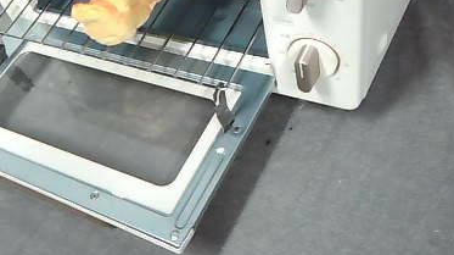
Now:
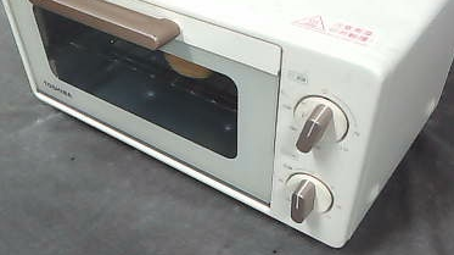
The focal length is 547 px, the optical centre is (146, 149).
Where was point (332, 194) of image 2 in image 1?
[337, 53]
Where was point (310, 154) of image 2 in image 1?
[304, 14]
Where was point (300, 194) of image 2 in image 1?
[302, 61]
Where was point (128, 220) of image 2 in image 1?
[137, 131]
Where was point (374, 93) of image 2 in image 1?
out of view
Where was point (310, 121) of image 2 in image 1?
out of view
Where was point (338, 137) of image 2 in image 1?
out of view
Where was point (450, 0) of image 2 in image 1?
out of view
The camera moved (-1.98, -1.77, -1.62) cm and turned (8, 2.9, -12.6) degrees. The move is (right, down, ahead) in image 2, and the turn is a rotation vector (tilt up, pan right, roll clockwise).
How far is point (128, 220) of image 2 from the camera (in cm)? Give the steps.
Match in image 1: (137, 131)
Lens distortion: small
With the camera's turn undone = (137, 131) rotated by (-8, -2.9, 12.6) degrees = (105, 202)
Parallax in x = 105 - 128 = -23 px
Pixels from centre = 105 - 146 = -41 px
Depth = (focal length * move right - pixels from centre * move ahead) / parallax = (547 * (-1.98) - (-41) * (-1.62)) / (-23) = (-1083.06 - 66.42) / (-23) = -1149.48 / (-23) = 50.0 cm
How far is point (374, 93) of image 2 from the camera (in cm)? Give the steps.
Match in image 1: out of view, so can't triangulate
Depth by eye: about 32.5 cm
